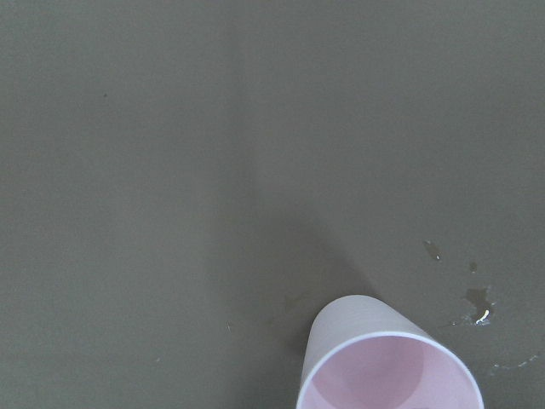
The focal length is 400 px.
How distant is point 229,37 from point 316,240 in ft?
0.428

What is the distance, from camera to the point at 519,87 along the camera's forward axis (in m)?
0.227

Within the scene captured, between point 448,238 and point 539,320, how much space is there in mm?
76

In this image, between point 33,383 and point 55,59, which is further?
point 33,383

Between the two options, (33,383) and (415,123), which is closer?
(415,123)

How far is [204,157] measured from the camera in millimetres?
238

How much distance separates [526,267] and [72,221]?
277 mm

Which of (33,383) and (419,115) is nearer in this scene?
(419,115)

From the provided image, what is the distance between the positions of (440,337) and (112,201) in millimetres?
217

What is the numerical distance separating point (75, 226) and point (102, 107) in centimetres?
7.5

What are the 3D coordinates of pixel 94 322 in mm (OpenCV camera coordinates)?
(-113, 73, 250)

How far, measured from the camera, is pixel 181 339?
24.9 cm

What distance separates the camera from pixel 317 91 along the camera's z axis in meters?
0.232

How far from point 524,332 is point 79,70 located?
31.2cm

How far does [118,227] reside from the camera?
0.244 metres

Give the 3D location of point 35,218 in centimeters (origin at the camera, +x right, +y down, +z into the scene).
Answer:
(-14.8, 0.7, 24.6)

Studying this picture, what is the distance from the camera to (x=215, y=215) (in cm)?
24.1

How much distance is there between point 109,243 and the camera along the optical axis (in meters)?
0.245

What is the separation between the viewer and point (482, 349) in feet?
0.793

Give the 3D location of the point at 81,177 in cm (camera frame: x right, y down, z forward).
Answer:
(-11.7, -1.8, 24.2)

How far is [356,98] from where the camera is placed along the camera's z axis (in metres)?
0.231
